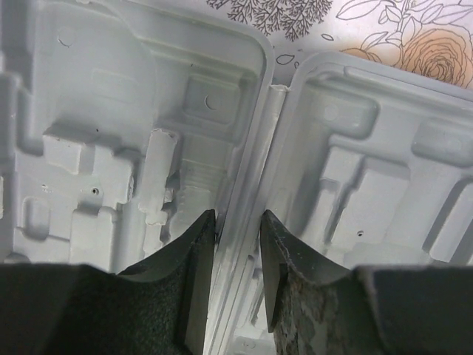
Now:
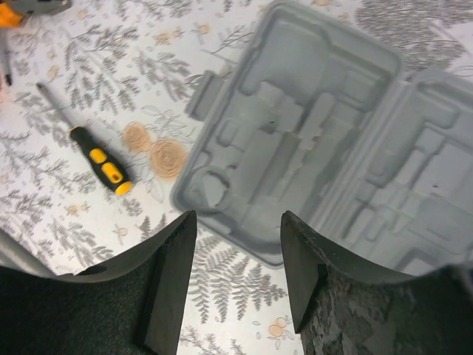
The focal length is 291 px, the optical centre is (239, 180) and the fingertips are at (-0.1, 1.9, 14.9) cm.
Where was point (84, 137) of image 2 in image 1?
out of view
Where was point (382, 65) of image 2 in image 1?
[235, 61]
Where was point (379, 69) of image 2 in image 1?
[233, 66]
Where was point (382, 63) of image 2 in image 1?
[234, 57]
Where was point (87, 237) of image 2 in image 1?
out of view
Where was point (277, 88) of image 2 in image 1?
[72, 142]
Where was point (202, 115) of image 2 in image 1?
out of view
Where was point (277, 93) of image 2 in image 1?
[75, 150]
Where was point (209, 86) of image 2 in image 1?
out of view
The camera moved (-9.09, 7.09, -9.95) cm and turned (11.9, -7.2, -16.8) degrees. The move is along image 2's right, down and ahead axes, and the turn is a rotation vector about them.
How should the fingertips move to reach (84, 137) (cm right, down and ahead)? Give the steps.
Match in image 1: out of view, so can't triangulate
Estimated depth ≈ 28.5 cm
Right of the camera = (x - centre x) × depth / focal length = (84 - 239) × 28.5 / 291 = -15.2 cm
Down from the camera = (y - centre y) × depth / focal length = (137 - 180) × 28.5 / 291 = -4.2 cm
Offset = (right, down, depth) - fingertips = (-15.2, -4.2, 28.5) - (-0.1, 1.9, 14.9) = (-15.1, -6.1, 13.6) cm
Between the fingers? no
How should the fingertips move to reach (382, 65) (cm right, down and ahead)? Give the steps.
Match in image 1: (235, 61)
Lens distortion: small
With the camera's turn undone = (235, 61) rotated by (-11.9, 7.2, 16.8) degrees = (295, 134)
Disparity in x = 295 - 382 = -87 px
Pixels from centre = 295 - 239 = 56 px
Depth = (focal length × move right - pixels from centre × move ahead) / disparity = (291 × (-9.09) - 56 × (-9.95)) / (-87) = (-2645.19 - (-557.2)) / (-87) = -2087.99 / (-87) = 24.0 cm
Right of the camera ≈ 12.0 cm
Down from the camera ≈ -9.7 cm
Offset = (right, down, depth) - fingertips = (12.0, -9.7, 24.0) - (-0.1, 1.9, 14.9) = (12.1, -11.6, 9.1) cm
Between the fingers? no
